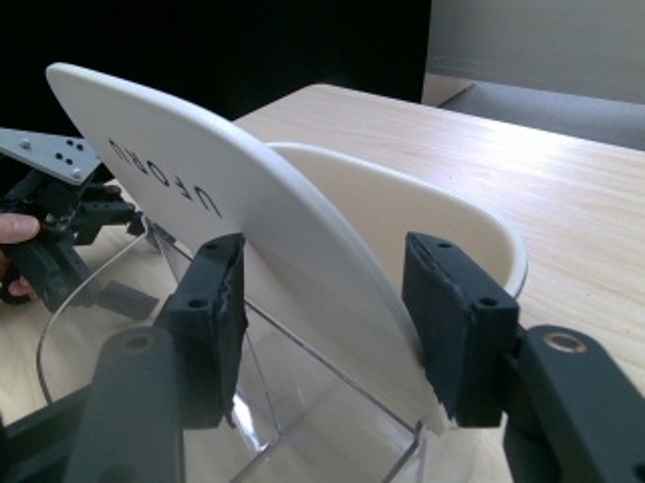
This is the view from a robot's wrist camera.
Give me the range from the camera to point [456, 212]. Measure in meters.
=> 0.175 meters.
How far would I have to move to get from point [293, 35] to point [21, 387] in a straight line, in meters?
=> 1.152 meters.
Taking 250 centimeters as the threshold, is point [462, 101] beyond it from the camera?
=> No.
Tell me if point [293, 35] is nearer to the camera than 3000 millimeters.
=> Yes.
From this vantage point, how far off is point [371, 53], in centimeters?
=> 145.3 centimeters.
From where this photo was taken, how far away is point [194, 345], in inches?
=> 2.8 inches.
